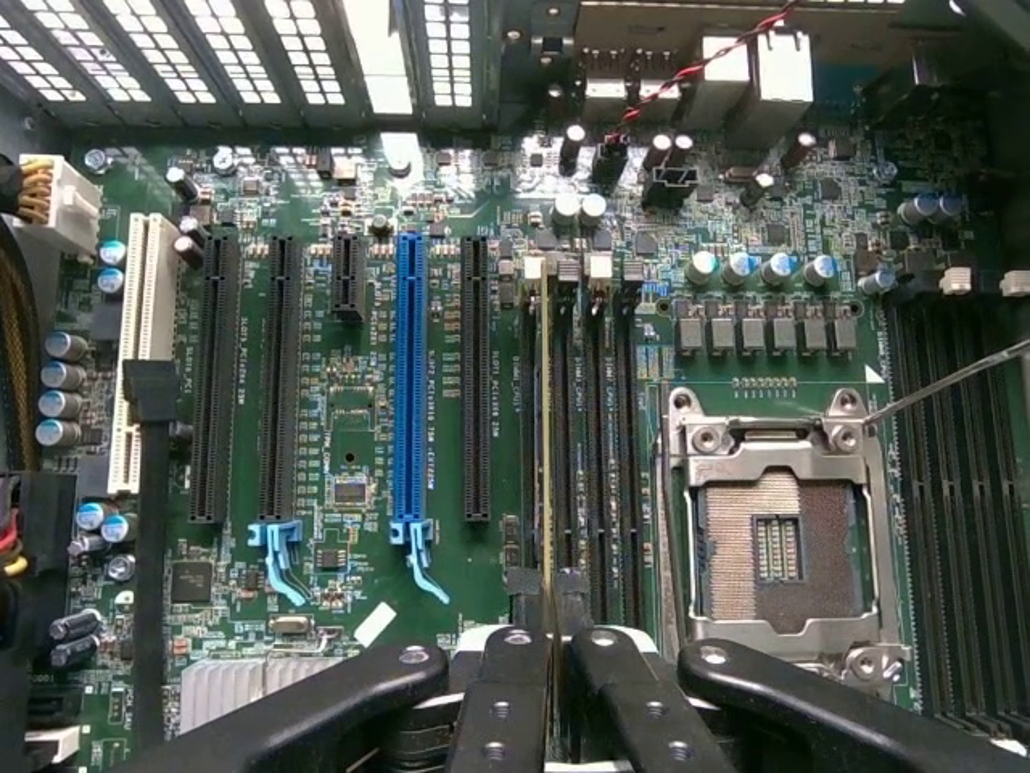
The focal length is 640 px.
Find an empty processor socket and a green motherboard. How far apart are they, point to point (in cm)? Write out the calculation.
Empty processor socket: at (776, 540), depth ≈ 19.9 cm
Green motherboard: at (356, 533), depth ≈ 19.7 cm
Offset across the image ≈ 13.2 cm
Depth offset = 19.9 - 19.7 = 0.2 cm
Distance = √(offset across the image² + depth offset²) = √(13.2² + 0.2²) = 13.2 cm
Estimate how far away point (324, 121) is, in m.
0.213
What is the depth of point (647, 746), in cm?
7.8
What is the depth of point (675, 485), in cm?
20.2
